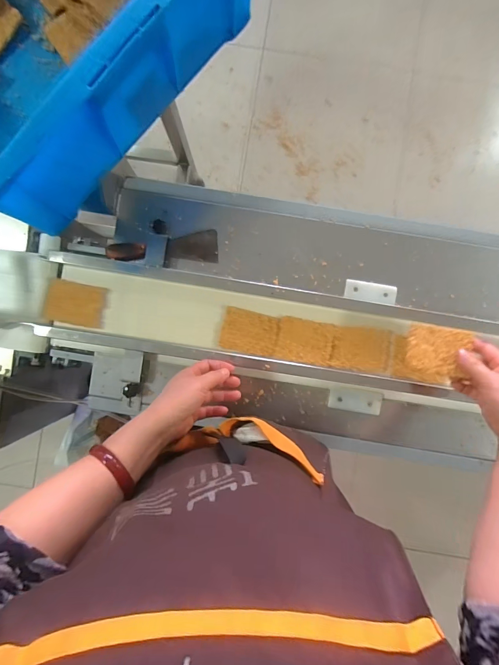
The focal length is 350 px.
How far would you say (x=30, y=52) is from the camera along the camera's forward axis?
1.570 ft

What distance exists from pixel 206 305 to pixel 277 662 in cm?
46.6

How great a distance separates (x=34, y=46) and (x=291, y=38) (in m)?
1.140

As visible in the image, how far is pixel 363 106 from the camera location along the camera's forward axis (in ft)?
4.274

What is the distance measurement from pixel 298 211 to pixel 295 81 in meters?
1.042

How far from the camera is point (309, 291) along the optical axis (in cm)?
55.6

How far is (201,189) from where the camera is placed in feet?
1.922

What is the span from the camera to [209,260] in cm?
57.5

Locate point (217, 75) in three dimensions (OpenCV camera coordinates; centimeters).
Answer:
(-11.6, -93.7, 126.5)

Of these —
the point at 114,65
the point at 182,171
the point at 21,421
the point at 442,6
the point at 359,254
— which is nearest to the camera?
the point at 114,65

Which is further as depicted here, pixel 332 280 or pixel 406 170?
pixel 406 170

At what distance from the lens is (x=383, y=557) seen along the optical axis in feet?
0.720

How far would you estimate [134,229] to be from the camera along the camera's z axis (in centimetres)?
57.7

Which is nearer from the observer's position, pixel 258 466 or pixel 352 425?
pixel 258 466

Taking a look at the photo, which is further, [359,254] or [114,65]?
[359,254]

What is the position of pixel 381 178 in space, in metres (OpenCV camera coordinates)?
(0.491, -0.571, 1.289)

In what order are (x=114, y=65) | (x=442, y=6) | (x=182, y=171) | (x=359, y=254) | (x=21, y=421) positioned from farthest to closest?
(x=442, y=6) → (x=182, y=171) → (x=21, y=421) → (x=359, y=254) → (x=114, y=65)

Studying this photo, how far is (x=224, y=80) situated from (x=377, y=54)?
1.891ft

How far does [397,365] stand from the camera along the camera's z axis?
0.562 meters

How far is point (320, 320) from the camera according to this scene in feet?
1.862

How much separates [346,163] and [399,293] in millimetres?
925

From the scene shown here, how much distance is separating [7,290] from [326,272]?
1.793 feet

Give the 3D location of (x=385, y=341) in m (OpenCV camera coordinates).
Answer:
(0.221, 0.014, 0.563)
